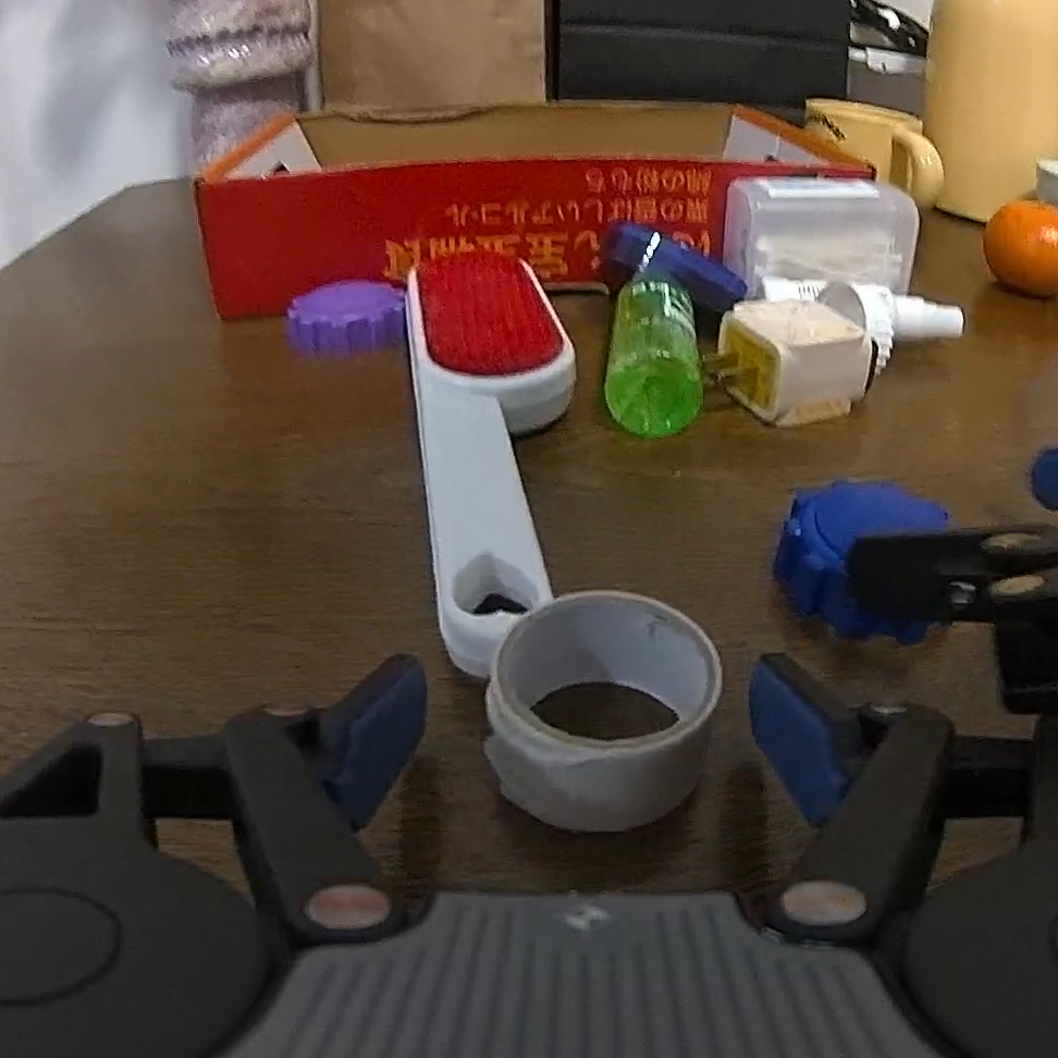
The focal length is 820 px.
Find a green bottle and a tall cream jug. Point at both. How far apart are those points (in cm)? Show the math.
Green bottle: at (651, 360), depth ≈ 26.3 cm
Tall cream jug: at (1008, 46), depth ≈ 50.8 cm
Offset across the image ≈ 42.3 cm
Depth offset = 50.8 - 26.3 = 24.5 cm
Straight-line distance = √(offset across the image² + depth offset²) = √(42.3² + 24.5²) = 48.9 cm
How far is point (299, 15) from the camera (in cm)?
58.9
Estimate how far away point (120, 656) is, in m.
0.18
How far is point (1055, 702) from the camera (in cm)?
11.2
